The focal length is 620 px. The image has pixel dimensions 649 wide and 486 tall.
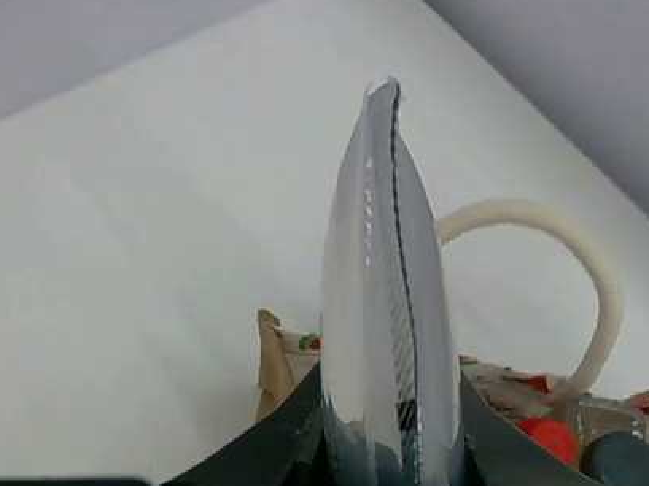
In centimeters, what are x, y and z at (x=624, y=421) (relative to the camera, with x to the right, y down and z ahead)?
(15.1, 9.0, 29.4)

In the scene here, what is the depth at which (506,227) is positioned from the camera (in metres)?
0.540

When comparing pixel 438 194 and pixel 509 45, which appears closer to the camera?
pixel 438 194

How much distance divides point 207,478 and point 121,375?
399 millimetres

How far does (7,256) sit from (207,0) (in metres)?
0.284

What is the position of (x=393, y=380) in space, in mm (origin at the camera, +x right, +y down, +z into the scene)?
(9, 18, 81)

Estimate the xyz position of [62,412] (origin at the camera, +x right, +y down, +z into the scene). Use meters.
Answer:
(-0.179, 0.117, 0.435)

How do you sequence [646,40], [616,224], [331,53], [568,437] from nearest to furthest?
[568,437] → [646,40] → [616,224] → [331,53]

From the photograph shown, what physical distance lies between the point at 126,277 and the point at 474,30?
429mm

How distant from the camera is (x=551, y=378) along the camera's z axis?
31.4 centimetres

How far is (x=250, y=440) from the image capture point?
9.4cm

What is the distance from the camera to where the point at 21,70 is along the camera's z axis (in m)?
0.524

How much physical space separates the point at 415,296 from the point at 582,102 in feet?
1.878

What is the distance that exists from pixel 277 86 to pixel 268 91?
11 millimetres

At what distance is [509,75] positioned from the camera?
64.4cm

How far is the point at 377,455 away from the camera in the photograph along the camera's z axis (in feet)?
0.265

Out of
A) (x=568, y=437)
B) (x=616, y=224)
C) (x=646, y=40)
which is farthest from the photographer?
(x=616, y=224)

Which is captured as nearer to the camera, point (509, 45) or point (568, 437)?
point (568, 437)

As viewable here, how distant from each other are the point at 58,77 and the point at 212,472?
0.538 metres

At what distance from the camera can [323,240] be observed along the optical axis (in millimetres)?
518

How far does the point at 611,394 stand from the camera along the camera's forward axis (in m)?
0.473

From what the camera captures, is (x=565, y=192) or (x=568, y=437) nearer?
(x=568, y=437)

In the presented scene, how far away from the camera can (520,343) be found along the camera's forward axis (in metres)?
0.487
